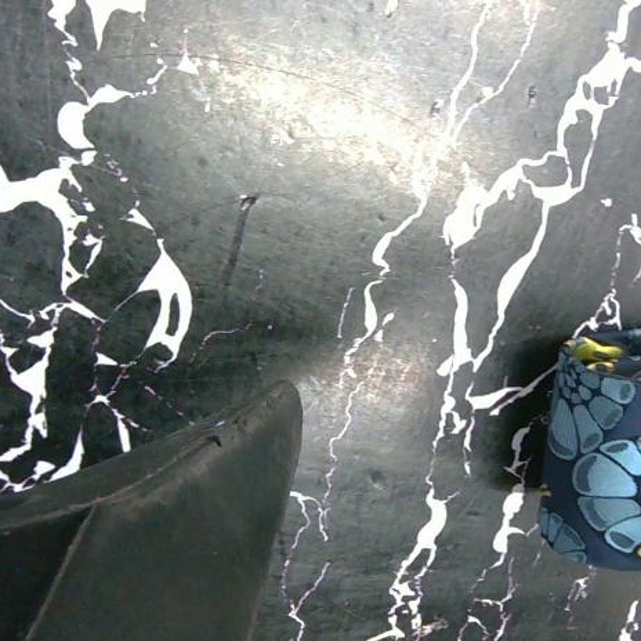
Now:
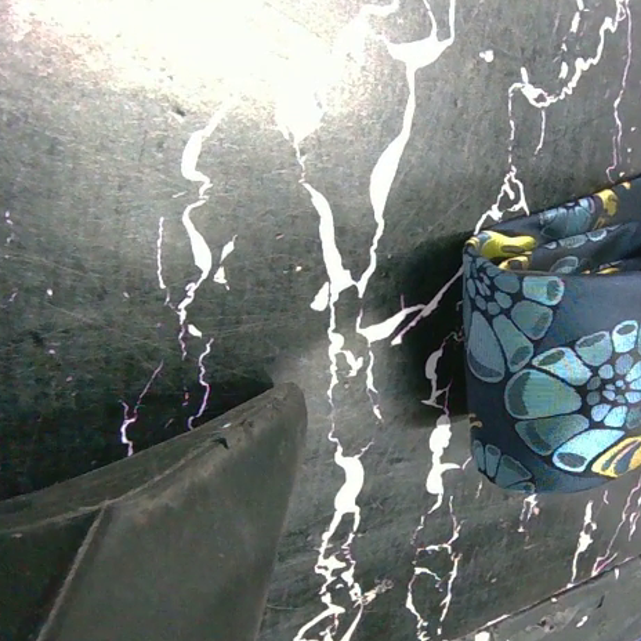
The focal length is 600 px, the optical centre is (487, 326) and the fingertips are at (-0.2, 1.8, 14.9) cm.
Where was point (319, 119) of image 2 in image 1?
[473, 234]
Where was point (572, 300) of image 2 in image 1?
[640, 403]
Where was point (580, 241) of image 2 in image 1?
out of view
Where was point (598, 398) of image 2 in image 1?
out of view
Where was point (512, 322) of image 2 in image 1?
[589, 412]
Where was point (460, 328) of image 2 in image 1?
[547, 412]
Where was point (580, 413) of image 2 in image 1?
[635, 500]
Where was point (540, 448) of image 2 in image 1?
[596, 523]
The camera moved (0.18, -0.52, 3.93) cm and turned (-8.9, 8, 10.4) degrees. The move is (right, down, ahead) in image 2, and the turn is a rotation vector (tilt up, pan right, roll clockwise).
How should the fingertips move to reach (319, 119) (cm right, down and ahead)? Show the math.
In image 1: (473, 234)
Lens distortion: small
Without the rotation = (473, 234) rotated by (8.9, -8, -10.4) degrees = (360, 146)
Shift in x = 360 - 319 = 41 px
Pixels from centre = 360 - 487 = -127 px
Depth = (focal length × move right - pixels from centre × move ahead) / shift = (600 × 0.18 - (-127) × 3.93) / 41 = (108 - (-499.11)) / 41 = 607.11 / 41 = 14.8 cm
Right of the camera = (x - centre x) × depth / focal length = (319 - 487) × 14.8 / 600 = -4.1 cm
Down from the camera = (y - centre y) × depth / focal length = (119 - 326) × 14.8 / 600 = -5.1 cm
From the fingertips = (right, down, depth) - fingertips = (-4.1, -5.1, 14.8) - (-0.2, 1.8, 14.9) = (-3.9, -6.9, -0.1) cm
Between the fingers? no
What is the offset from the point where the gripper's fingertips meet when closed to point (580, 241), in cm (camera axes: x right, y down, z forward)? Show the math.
In image 1: out of view, so can't triangulate
Depth by eye ≈ 20.1 cm
Right of the camera = (x - centre x) × depth / focal length = (580 - 487) × 20.1 / 600 = 3.1 cm
Down from the camera = (y - centre y) × depth / focal length = (241 - 326) × 20.1 / 600 = -2.8 cm
From the fingertips = (right, down, depth) - fingertips = (3.1, -2.8, 20.1) - (-0.2, 1.8, 14.9) = (3.3, -4.6, 5.2) cm
Between the fingers? no
